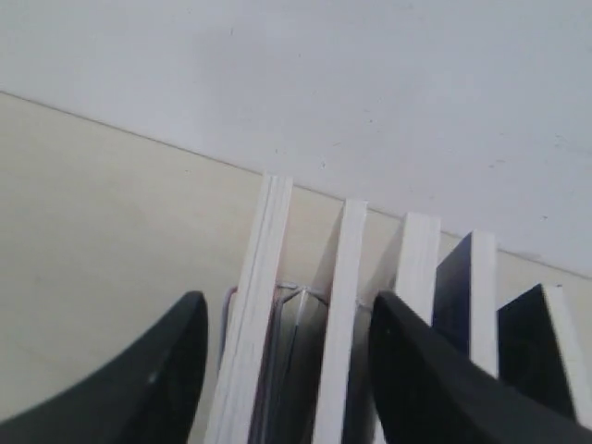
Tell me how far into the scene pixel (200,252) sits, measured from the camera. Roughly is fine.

About 45 centimetres from the camera.

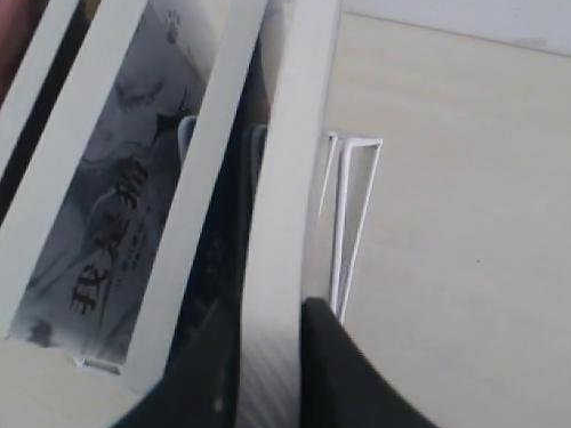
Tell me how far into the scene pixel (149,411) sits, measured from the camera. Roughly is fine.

About 8 centimetres from the camera.

